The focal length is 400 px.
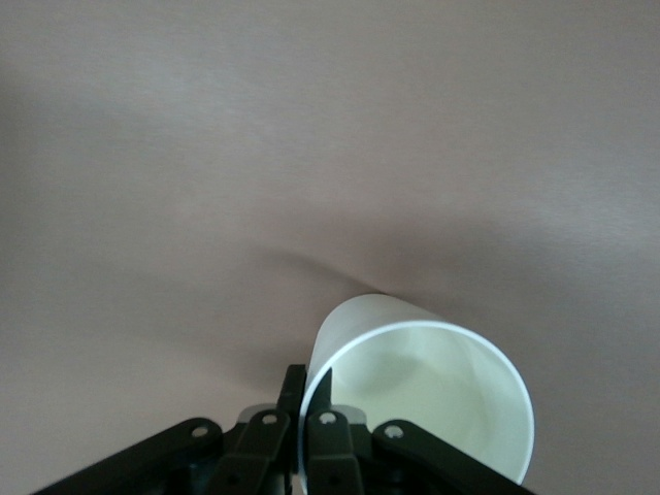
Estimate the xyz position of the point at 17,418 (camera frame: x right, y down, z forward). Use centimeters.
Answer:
(-18.0, 9.5, 22.7)

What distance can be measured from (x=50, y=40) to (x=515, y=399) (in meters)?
0.258

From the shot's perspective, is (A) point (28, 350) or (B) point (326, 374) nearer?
(B) point (326, 374)

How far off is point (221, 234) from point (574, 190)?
17.7 cm

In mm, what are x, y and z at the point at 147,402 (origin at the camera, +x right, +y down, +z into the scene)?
(-104, 84, 222)

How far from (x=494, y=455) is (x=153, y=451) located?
0.116m

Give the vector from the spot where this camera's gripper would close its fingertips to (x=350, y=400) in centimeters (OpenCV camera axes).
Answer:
(1.9, 1.4, 3.9)

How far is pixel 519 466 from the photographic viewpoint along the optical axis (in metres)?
0.135

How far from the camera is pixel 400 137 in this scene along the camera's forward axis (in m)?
0.193

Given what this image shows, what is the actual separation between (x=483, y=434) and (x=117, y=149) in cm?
21.1

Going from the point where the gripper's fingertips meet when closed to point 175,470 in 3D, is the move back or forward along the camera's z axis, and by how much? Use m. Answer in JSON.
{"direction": "back", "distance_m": 0.064}

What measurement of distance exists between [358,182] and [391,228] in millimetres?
28

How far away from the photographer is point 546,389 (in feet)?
0.698

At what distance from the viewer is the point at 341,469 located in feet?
0.300

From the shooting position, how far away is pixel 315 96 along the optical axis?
190 millimetres

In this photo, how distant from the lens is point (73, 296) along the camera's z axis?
0.697ft

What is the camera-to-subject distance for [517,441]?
139 millimetres

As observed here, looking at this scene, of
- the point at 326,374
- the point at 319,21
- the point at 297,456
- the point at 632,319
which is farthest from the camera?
the point at 632,319

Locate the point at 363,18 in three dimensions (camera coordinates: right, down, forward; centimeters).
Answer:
(1.4, -10.8, 18.4)

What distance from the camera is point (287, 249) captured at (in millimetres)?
204

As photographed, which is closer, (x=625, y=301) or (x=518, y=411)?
(x=518, y=411)

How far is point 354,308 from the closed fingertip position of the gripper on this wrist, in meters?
0.044

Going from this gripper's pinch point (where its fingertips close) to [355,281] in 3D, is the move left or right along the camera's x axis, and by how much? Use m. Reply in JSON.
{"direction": "right", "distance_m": 0.022}

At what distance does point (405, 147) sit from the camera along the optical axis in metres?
0.193

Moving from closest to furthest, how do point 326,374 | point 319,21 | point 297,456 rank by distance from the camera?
point 297,456, point 326,374, point 319,21

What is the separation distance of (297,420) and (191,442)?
3.6 cm

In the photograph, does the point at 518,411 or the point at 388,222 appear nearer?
the point at 518,411
